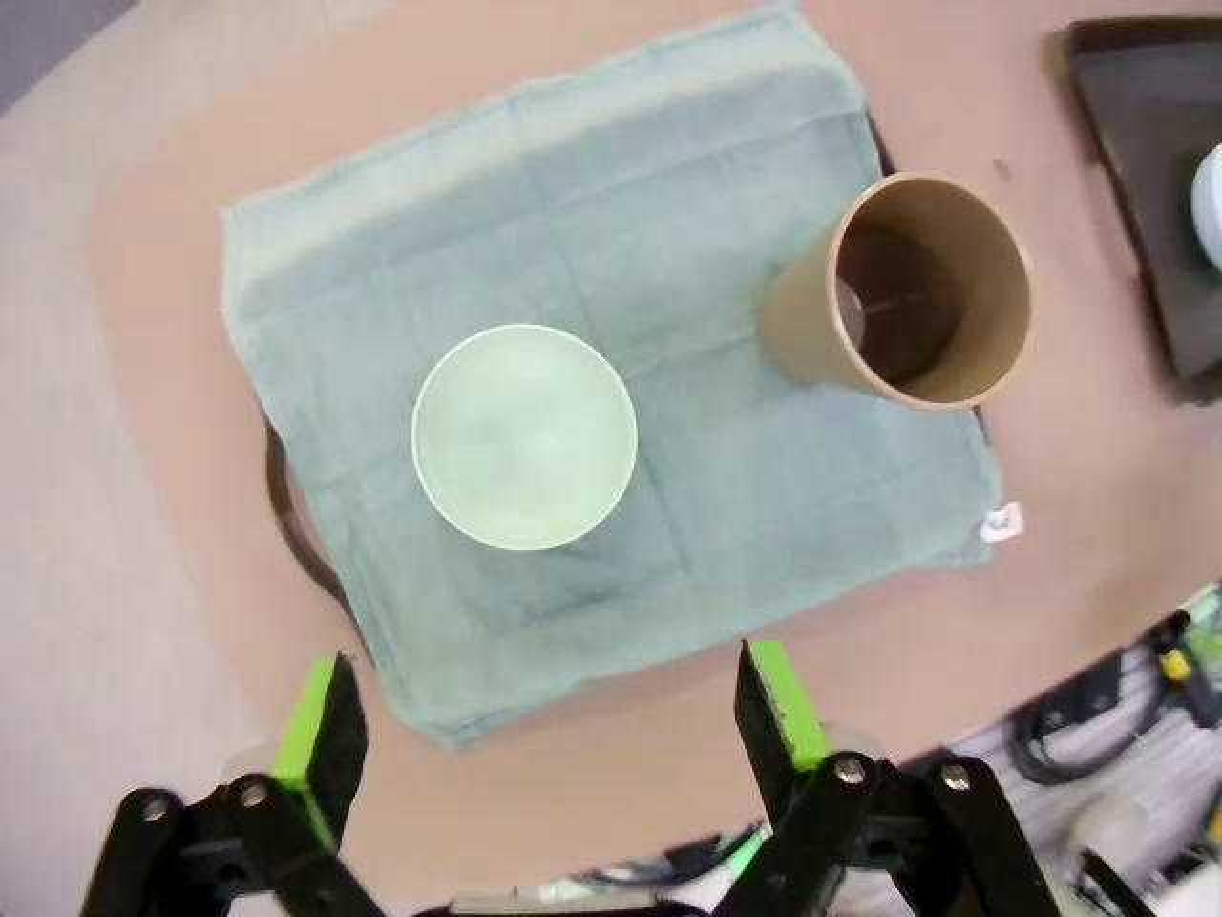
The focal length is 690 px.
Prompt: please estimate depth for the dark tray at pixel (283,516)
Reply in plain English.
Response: From the lens, the dark tray at pixel (283,516) is about 38.4 centimeters away.

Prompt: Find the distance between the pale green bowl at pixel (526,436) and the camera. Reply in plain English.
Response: The distance between the lens and the pale green bowl at pixel (526,436) is 39.3 centimeters.

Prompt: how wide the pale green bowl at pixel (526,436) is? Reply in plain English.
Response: The pale green bowl at pixel (526,436) has a width of 12.0 centimeters.

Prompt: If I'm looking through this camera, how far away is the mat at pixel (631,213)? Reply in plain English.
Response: The camera is separated from the mat at pixel (631,213) by 37.5 centimeters.

